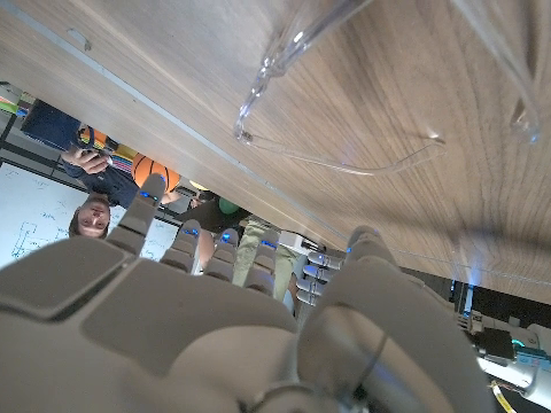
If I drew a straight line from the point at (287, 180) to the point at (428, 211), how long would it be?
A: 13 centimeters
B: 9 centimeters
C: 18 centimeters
C
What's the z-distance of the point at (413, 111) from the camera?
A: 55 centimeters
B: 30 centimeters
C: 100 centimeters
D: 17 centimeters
D
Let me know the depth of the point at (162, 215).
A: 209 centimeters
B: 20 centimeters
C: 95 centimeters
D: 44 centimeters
A
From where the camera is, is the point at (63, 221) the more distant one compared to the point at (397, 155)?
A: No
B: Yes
B
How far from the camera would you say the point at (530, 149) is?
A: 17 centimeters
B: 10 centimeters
A
